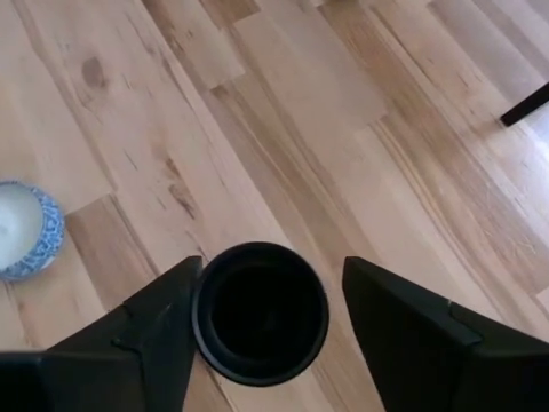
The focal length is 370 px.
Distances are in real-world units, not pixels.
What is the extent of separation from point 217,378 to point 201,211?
0.113m

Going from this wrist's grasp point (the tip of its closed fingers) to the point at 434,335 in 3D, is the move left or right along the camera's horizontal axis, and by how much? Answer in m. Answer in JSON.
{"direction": "right", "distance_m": 0.026}

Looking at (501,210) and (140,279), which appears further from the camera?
(501,210)

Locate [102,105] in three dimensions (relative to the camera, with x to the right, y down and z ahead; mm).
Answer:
(-137, -79, 283)

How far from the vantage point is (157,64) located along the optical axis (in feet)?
0.982

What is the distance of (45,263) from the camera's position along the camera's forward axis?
8.85 inches

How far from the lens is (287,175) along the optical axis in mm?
284

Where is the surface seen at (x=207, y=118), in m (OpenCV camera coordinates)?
(-0.053, -0.069, 0.290)

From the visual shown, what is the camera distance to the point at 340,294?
263 millimetres

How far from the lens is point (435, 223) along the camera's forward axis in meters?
0.287

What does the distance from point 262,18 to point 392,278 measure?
0.980ft

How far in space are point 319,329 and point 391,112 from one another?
0.256 m

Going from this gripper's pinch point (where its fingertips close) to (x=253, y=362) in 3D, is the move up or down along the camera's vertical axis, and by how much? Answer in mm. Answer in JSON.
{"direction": "down", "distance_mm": 21}

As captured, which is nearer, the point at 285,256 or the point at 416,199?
the point at 285,256

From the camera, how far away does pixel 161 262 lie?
254mm

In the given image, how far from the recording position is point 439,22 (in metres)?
0.344

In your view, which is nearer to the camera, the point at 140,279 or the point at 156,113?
the point at 140,279

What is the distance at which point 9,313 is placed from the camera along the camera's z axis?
23.2 cm

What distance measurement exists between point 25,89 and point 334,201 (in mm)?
259

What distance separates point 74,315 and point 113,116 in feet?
0.494

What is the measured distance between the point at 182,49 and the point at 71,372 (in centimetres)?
31.3

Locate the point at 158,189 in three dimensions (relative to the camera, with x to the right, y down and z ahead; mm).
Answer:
(-86, -12, 269)

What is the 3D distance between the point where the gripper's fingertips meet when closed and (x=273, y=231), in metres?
0.160

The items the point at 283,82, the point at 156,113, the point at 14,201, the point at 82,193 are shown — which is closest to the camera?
the point at 14,201

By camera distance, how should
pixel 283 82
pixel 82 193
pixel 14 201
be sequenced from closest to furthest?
pixel 14 201
pixel 82 193
pixel 283 82

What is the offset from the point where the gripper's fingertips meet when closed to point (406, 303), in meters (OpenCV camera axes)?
(0.025, 0.001, -0.033)

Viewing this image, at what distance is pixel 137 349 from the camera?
56 mm
